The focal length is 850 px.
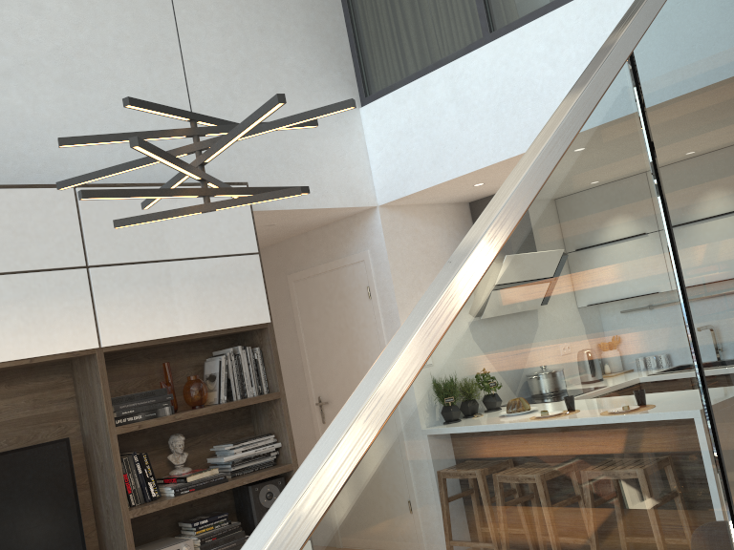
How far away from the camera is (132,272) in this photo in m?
4.15

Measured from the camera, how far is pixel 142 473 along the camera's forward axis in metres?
4.11

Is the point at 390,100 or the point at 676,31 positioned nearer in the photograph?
the point at 676,31

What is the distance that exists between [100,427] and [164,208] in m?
1.14

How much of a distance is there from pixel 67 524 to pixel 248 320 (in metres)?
1.35

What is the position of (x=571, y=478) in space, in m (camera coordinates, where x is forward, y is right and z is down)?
(0.76, 0.18, 0.18)

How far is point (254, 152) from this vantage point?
17.1 feet

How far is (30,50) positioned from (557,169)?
13.7 ft

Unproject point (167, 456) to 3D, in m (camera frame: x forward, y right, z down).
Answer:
(4.39, -1.04, 0.95)

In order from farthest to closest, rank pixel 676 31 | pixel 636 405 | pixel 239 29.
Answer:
pixel 239 29
pixel 676 31
pixel 636 405

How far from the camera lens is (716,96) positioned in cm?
112

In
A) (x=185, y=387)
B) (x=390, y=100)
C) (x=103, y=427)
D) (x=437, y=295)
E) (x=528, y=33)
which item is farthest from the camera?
(x=390, y=100)

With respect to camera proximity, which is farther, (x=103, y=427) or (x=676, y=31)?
(x=103, y=427)

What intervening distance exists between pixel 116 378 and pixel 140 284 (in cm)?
55

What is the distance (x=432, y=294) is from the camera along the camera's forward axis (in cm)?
70

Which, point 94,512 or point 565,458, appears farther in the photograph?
point 94,512

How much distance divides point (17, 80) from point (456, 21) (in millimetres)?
2595

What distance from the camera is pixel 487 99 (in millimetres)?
5080

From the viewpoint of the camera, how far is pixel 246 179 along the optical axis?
203 inches

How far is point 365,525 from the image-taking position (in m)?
0.60

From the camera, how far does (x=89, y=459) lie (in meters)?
4.13

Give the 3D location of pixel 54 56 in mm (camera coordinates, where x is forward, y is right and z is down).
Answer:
(4464, -1651, -1155)

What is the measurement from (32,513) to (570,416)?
3.61 meters
